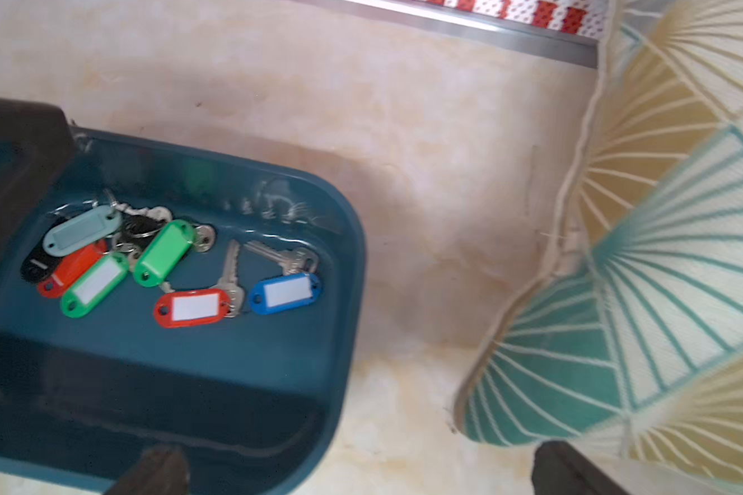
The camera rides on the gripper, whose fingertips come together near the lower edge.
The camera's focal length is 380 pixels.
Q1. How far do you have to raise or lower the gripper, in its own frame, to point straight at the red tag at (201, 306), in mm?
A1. Down 50 millimetres.

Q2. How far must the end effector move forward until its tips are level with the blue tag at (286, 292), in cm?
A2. 15.9 centimetres.

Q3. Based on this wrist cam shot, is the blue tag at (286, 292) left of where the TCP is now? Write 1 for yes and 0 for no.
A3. 1

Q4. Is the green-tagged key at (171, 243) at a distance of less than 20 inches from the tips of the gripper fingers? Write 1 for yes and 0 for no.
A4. 1

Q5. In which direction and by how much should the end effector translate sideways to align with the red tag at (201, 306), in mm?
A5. Left 105 millimetres.

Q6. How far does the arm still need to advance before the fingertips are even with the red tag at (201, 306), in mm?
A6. 149 millimetres.

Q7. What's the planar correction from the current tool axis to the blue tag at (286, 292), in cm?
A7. Left 4.9 centimetres, down 4.5 centimetres.

